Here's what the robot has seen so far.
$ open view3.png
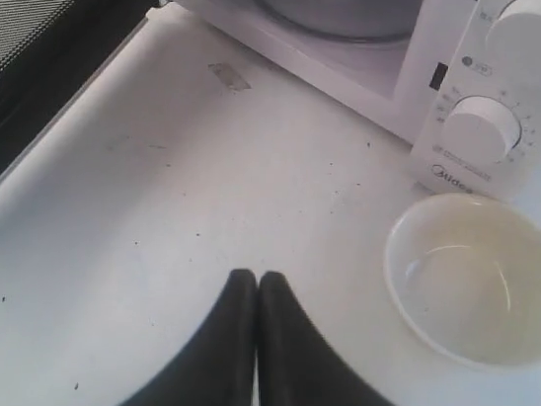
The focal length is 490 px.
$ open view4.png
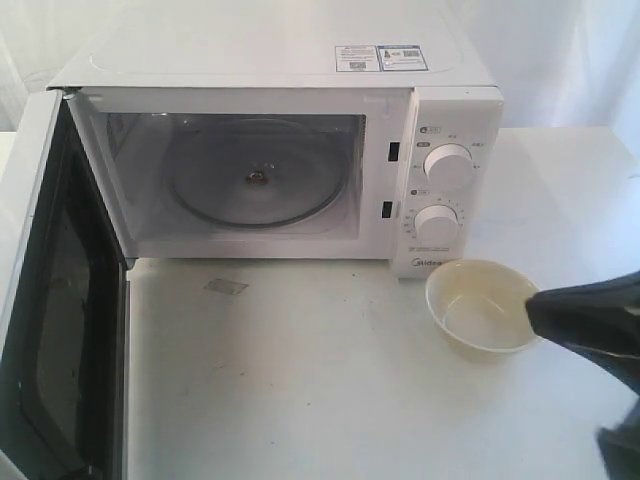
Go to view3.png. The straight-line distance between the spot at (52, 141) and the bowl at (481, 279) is 394 mm.
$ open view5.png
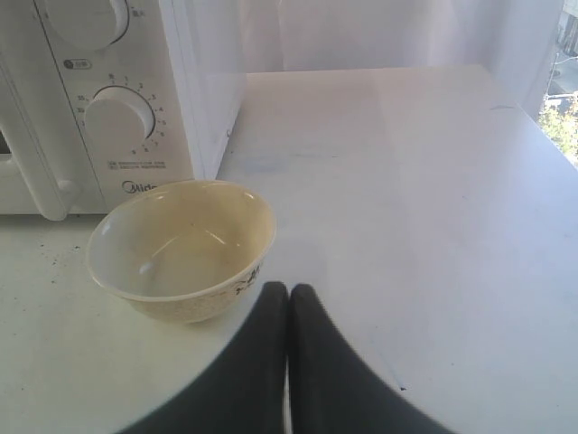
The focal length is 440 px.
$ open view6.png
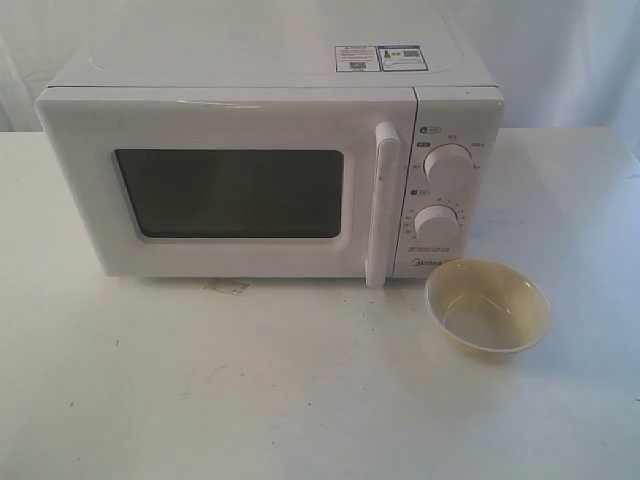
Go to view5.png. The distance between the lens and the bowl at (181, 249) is 370 mm.
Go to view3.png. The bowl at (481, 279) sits 385 mm from the camera.
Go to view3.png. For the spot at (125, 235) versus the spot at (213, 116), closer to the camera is the spot at (125, 235).
